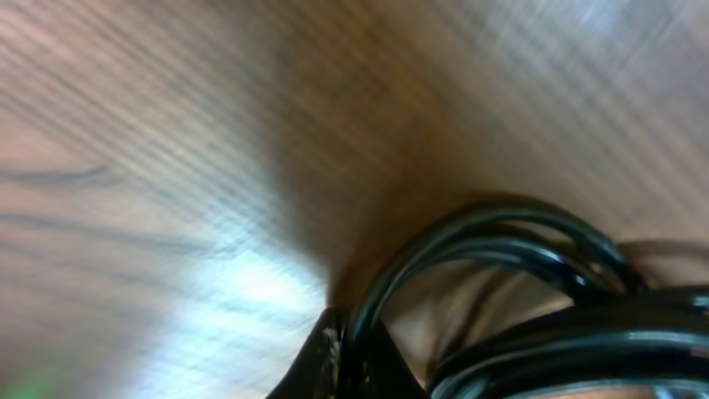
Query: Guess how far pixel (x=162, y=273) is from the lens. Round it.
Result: Pixel (x=162, y=273) sits about 9cm away.
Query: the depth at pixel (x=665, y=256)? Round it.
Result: Roughly 8cm from the viewpoint.
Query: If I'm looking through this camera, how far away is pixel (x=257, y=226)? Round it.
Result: 8cm, roughly.
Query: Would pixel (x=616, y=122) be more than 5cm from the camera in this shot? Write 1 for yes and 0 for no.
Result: 1
